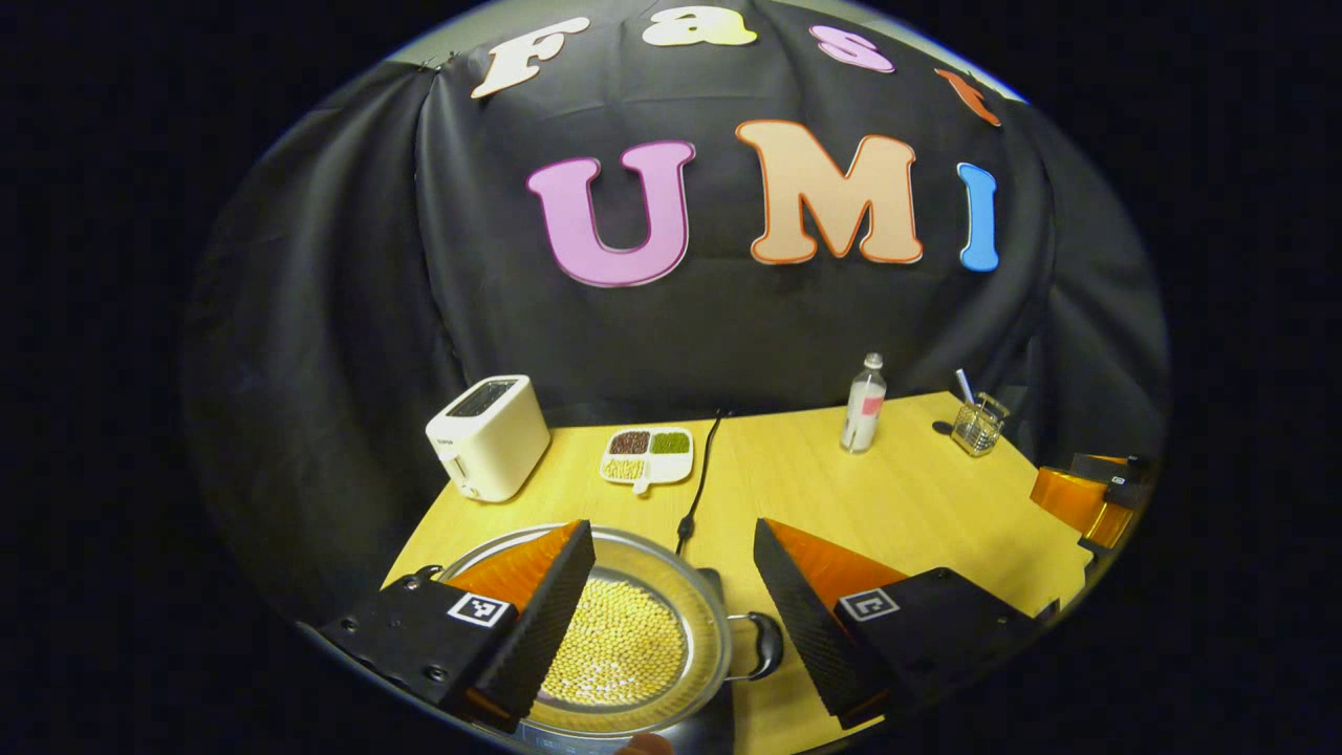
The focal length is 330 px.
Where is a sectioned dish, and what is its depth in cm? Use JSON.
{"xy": [647, 456], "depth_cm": 55.8}
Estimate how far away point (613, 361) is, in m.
0.663
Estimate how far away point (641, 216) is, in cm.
52.9
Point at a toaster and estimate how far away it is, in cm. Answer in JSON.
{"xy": [488, 435], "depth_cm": 43.6}
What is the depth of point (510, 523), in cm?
42.8
